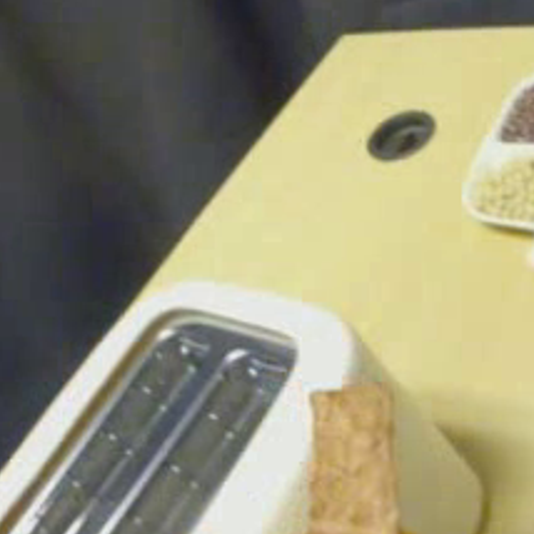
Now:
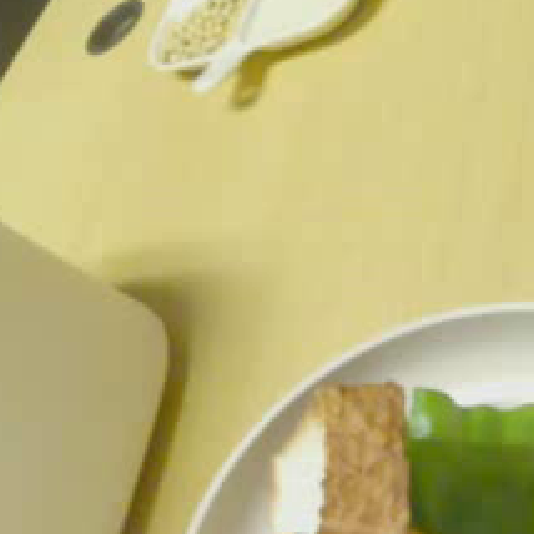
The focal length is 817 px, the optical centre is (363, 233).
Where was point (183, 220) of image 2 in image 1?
[494, 377]
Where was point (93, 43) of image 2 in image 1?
[376, 145]
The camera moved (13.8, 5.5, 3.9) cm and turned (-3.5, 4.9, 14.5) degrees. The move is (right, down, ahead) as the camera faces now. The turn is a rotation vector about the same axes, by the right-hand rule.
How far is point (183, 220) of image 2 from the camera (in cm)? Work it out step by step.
Same point in image 1: (494, 377)
Lens distortion: too large to triangulate
Estimated depth ≈ 39.2 cm
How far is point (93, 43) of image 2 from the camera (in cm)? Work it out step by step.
Same point in image 1: (376, 145)
Lens distortion: too large to triangulate
Estimated depth ≈ 58.4 cm
